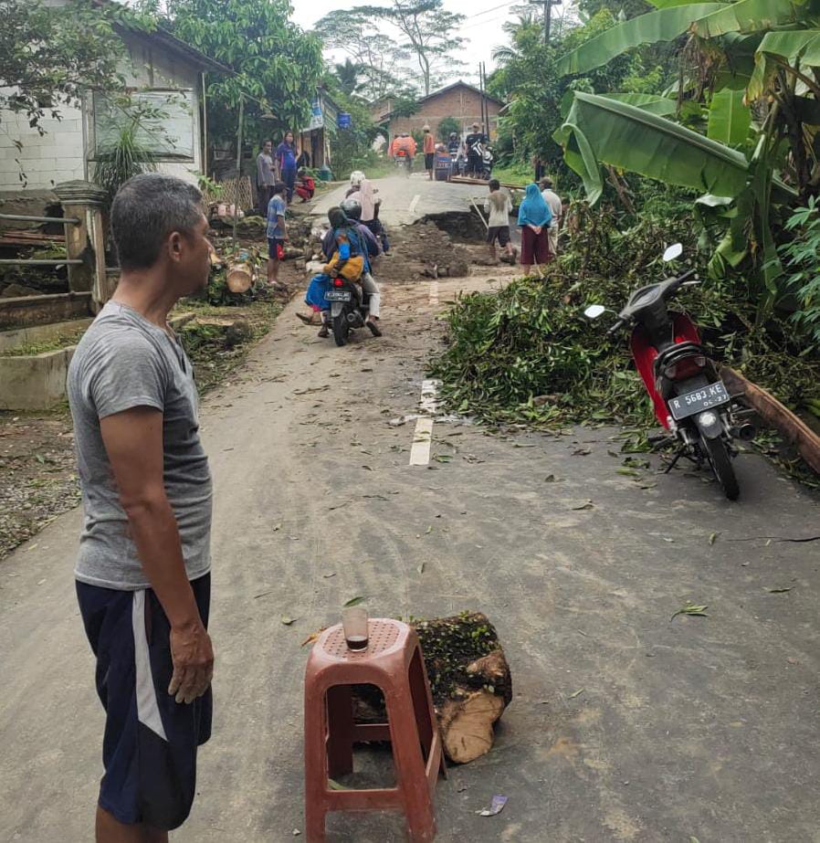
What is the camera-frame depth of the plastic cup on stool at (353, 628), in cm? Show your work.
Edges: (354, 606), (356, 651)
True size parallel to the image plane ≈ 14.0 cm
Size in pixels = √((356 - 354)² + (651 - 606)²) = 45 px
Focal length ≈ 910 px
Depth = focal length × true size / size in pixels = 910 × 14.0 / 45 = 283.1 cm
